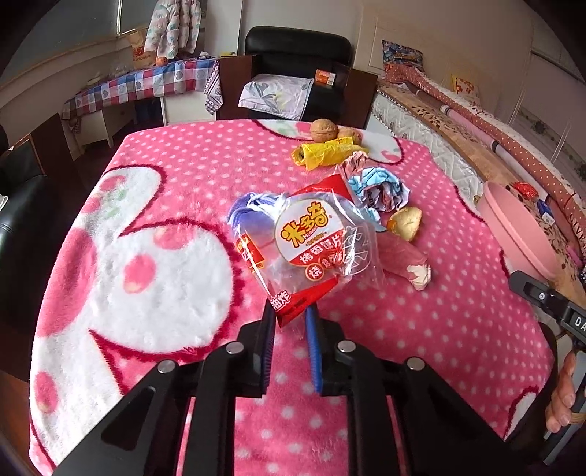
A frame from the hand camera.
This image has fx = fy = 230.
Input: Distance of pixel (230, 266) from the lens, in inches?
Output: approx. 6.0 in
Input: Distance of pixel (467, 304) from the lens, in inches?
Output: approx. 6.1 in
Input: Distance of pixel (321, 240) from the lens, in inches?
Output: approx. 4.6 in
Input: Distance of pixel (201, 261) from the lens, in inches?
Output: approx. 6.0 in
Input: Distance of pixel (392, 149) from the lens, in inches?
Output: approx. 12.4 in
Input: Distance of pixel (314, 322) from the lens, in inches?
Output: approx. 3.8 in
